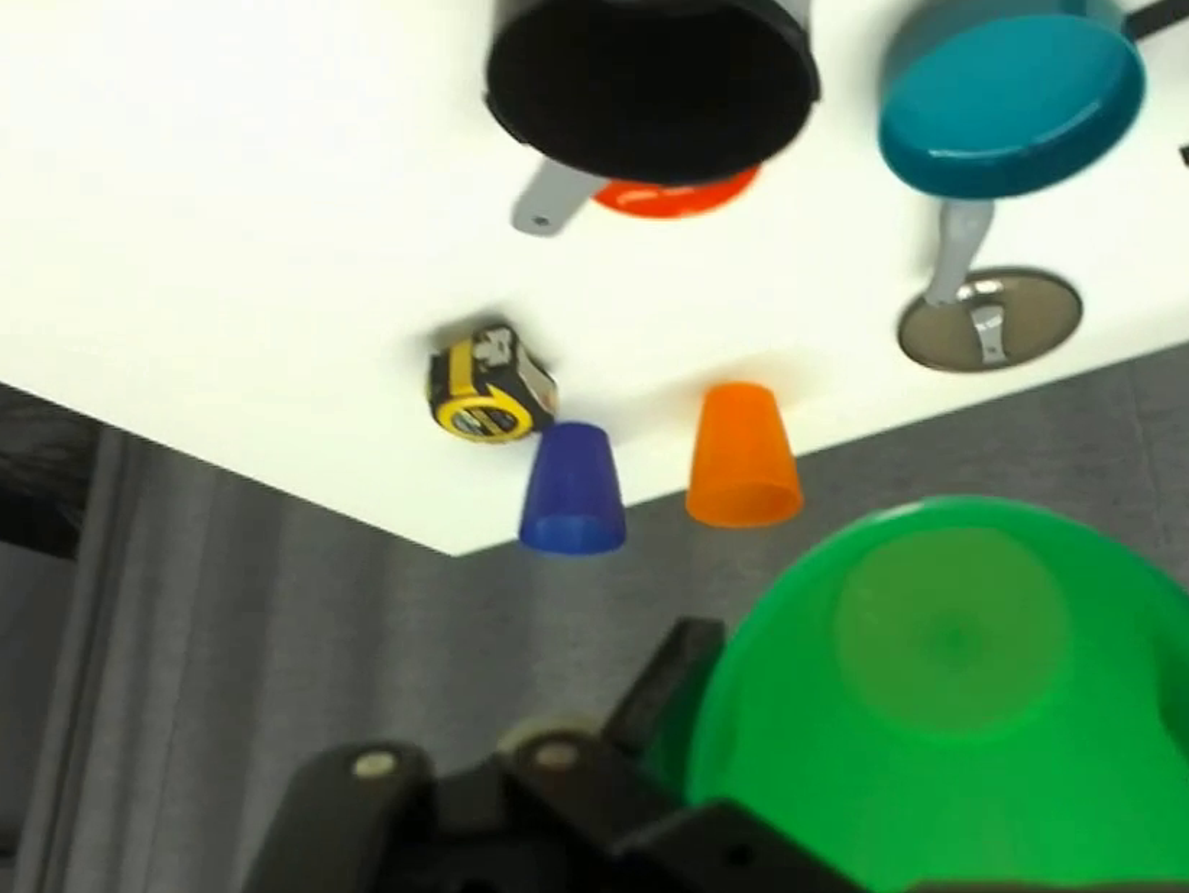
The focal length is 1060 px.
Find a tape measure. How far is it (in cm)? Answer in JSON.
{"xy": [492, 385], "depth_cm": 62.6}
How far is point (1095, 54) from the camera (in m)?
0.45
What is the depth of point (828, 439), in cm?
80.5
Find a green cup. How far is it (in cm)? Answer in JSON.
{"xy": [959, 798], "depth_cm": 16.1}
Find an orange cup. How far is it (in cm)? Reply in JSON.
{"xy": [742, 458], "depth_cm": 69.5}
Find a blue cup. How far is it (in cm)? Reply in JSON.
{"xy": [572, 485], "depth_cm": 73.4}
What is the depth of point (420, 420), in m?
0.77
